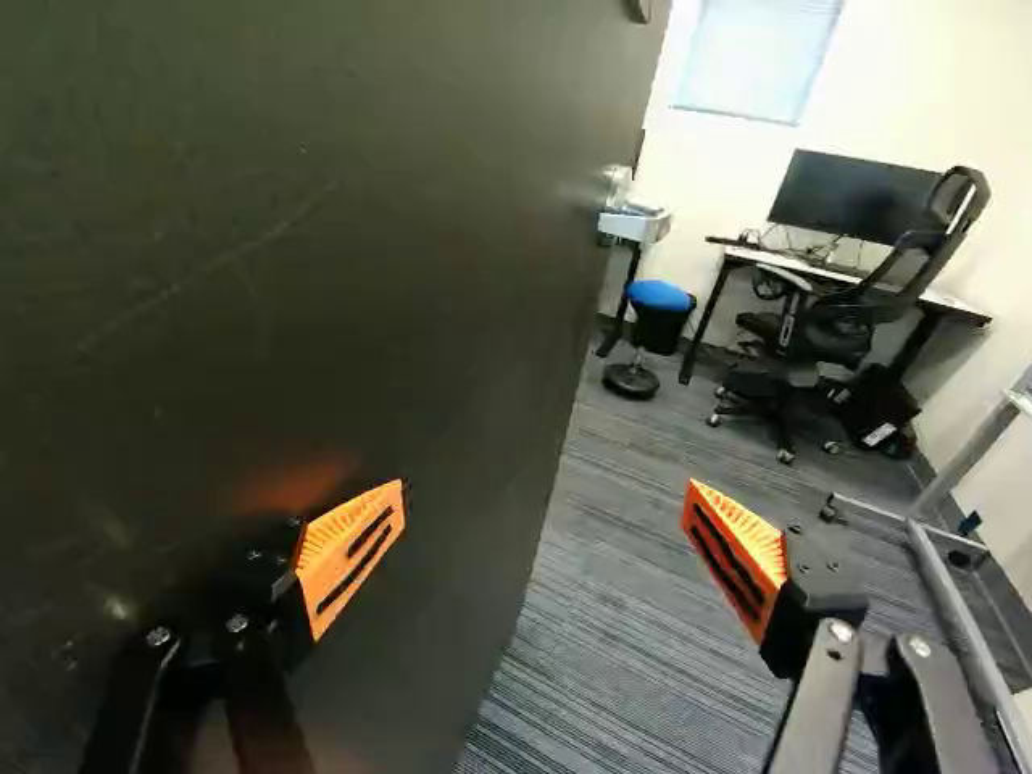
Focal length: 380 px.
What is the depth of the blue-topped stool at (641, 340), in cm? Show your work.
Real size ≈ 61.5 cm
Edge pixels: (619, 394), (666, 283)
Apparent size = √((666 − 619)² + (394 − 283)²) = 121 px
Distance = focal length × real size ÷ apparent size = 380 × 61.5 ÷ 121 = 193.1 cm
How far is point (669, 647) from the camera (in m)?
1.019
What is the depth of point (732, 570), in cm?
13.9
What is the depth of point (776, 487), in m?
1.662
